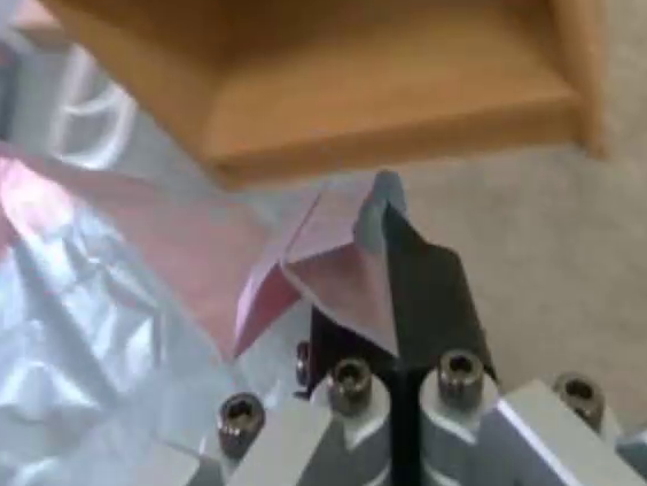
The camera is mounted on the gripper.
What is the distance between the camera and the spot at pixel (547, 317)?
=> 43.6 cm.
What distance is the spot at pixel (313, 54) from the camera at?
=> 55.5 cm.
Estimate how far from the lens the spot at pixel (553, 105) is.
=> 42.3 cm.
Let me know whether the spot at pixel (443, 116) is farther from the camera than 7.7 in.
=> Yes.
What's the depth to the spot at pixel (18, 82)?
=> 100.5 cm.
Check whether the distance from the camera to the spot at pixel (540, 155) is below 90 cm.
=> Yes.
